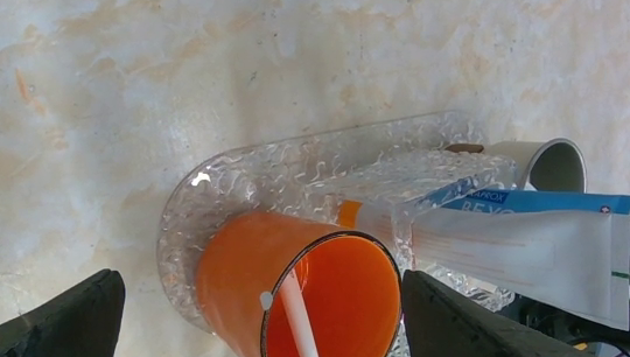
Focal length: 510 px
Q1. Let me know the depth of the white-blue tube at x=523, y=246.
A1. 23.9cm.

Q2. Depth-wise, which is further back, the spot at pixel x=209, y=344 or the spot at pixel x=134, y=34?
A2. The spot at pixel x=209, y=344.

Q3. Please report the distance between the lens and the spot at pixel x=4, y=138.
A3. 22.5cm.

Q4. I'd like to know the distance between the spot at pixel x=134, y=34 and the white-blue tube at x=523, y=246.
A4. 21.6cm.

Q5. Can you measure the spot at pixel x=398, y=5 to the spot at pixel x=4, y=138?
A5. 26.4cm.

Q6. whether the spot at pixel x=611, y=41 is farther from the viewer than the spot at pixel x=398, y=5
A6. Yes.

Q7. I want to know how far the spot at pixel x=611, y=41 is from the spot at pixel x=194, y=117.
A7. 44.9cm.

